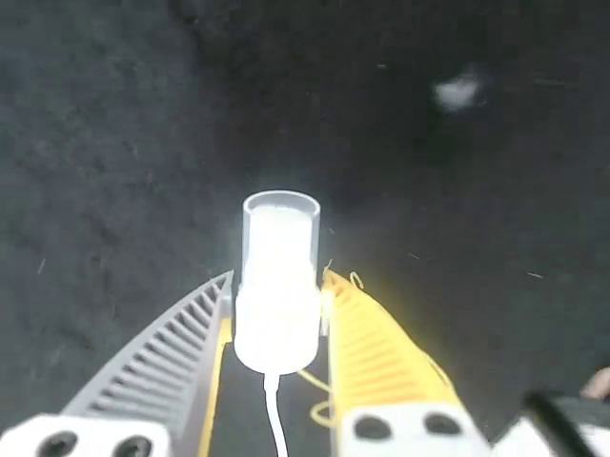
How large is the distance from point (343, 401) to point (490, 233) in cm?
10.4

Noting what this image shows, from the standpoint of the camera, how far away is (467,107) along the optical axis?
0.135m

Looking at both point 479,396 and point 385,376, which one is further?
point 479,396

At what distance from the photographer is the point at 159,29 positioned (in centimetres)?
11.5

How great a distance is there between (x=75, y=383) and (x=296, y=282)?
0.393ft

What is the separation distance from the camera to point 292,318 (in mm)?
120

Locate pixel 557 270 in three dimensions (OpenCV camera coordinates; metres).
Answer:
(0.105, 0.019, 0.173)

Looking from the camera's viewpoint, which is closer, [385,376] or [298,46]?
[385,376]

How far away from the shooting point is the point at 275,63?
0.401 feet

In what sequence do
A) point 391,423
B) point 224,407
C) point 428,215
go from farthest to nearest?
point 224,407 > point 428,215 > point 391,423

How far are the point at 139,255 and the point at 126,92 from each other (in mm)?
56

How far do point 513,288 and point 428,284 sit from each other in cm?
3.6

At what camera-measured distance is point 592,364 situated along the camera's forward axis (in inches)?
7.99

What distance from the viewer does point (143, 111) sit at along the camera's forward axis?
12.6cm

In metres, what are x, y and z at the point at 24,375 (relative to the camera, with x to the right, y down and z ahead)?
(-0.109, 0.062, 0.176)

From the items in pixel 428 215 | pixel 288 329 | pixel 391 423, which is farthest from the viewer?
pixel 428 215

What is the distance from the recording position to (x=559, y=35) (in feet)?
0.414

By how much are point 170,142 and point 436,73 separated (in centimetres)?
8.2

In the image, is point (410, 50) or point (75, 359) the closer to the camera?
point (410, 50)

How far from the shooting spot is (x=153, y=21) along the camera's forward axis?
0.114 m

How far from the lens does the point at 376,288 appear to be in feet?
0.554

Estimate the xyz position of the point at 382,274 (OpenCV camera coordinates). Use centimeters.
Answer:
(3.4, 2.0, 16.6)

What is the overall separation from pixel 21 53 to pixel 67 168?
0.034 meters
